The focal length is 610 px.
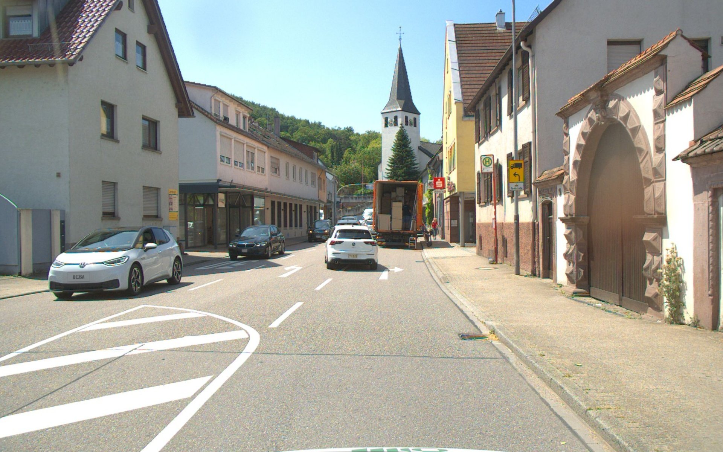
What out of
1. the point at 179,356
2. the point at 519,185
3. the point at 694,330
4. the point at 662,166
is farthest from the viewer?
the point at 519,185

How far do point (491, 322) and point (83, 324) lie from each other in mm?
6314

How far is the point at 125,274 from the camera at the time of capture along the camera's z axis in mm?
13480

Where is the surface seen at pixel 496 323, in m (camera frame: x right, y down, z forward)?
(1.92, 1.44, 9.05)

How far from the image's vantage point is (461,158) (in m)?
35.5

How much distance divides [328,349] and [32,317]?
6.06 meters

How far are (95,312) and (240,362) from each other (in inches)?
206

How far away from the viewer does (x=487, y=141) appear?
24948mm

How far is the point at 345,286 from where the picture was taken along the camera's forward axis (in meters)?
15.4

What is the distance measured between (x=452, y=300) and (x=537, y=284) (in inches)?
144

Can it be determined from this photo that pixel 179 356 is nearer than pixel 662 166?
Yes

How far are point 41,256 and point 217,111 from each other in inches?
758

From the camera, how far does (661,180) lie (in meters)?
9.58

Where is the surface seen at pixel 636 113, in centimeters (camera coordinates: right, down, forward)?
(463, -179, 1046)

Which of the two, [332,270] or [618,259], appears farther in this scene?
[332,270]

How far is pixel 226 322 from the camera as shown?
369 inches

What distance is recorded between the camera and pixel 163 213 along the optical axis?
1102 inches

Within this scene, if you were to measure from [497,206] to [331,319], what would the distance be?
1442cm

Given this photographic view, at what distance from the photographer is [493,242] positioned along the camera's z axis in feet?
77.9

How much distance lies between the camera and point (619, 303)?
39.7ft

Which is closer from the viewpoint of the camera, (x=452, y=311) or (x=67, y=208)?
(x=452, y=311)

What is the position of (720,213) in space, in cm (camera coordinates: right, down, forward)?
(465, -11, 800)

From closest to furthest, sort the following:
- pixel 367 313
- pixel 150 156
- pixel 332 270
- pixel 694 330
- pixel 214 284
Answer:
pixel 694 330
pixel 367 313
pixel 214 284
pixel 332 270
pixel 150 156
